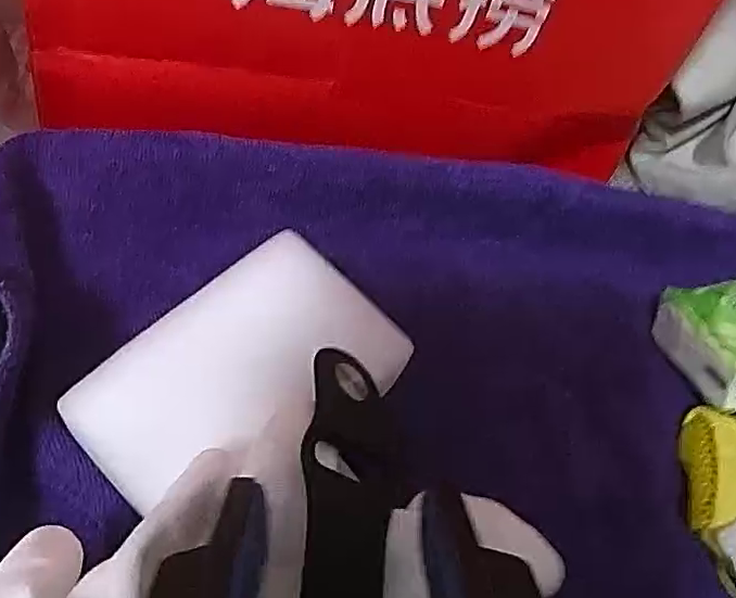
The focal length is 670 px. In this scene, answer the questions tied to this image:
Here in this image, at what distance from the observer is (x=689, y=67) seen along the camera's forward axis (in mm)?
252

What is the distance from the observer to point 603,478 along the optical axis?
20.8 cm

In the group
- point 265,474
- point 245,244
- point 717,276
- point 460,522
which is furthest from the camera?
point 717,276

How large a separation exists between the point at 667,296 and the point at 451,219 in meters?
0.09

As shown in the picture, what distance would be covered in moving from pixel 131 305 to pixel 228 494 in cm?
10.1

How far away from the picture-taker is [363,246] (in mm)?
227

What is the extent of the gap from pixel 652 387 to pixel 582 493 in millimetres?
59

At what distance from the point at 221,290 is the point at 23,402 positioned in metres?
0.06

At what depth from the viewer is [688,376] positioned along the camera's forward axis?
232 millimetres

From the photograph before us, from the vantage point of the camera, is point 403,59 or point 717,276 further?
point 717,276

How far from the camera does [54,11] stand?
17.5 cm

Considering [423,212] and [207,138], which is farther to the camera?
[423,212]

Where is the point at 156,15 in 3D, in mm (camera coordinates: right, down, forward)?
(-63, -86, 182)

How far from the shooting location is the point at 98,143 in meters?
0.19

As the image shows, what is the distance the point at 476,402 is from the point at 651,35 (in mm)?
139

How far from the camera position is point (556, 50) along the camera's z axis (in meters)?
0.20

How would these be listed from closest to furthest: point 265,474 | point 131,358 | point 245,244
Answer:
point 265,474, point 131,358, point 245,244

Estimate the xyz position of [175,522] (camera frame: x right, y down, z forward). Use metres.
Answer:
(-0.036, 0.042, 0.118)

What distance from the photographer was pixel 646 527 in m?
0.20

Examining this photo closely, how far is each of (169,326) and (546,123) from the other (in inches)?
5.96

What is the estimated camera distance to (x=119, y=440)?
13.9 centimetres

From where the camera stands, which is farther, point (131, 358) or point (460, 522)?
point (131, 358)

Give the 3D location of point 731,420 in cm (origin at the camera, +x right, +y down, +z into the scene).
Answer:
(13.3, 4.3, 21.5)
